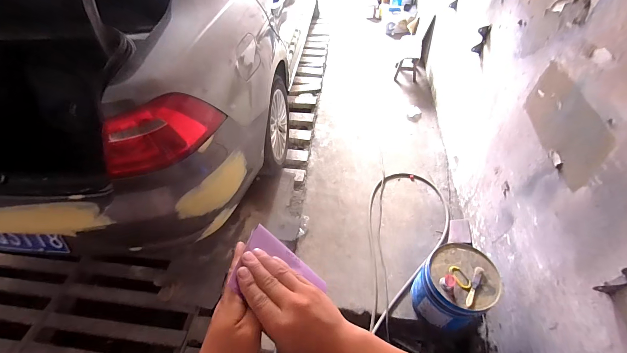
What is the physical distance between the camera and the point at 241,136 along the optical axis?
1176 mm

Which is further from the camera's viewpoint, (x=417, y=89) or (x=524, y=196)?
(x=417, y=89)

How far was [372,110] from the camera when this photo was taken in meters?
2.422

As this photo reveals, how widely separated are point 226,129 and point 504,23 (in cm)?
135.4

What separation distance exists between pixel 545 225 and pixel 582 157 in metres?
0.267

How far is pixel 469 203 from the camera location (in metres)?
1.563

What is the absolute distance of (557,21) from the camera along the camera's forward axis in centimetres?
95.8

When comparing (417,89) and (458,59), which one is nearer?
(458,59)

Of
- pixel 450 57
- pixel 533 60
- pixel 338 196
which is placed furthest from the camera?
pixel 450 57

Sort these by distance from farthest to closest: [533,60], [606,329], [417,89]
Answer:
[417,89]
[533,60]
[606,329]

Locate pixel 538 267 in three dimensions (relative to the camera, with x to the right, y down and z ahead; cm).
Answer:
(79.6, 32.1, 99.3)

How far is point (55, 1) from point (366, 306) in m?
2.002

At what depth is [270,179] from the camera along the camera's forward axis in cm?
180.9

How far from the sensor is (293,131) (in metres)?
2.202

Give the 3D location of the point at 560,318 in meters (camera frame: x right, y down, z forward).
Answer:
(0.779, 0.448, 0.885)

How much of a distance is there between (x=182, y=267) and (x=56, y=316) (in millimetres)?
619

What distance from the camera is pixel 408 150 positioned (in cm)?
205.8

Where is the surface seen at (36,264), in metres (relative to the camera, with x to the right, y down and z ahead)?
(-1.502, 0.475, 1.520)

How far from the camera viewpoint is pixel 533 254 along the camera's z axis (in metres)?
1.023

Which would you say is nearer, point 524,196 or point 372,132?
point 524,196

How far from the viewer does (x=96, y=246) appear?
1.492m

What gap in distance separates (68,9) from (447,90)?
222.0cm

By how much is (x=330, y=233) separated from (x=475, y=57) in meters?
1.296
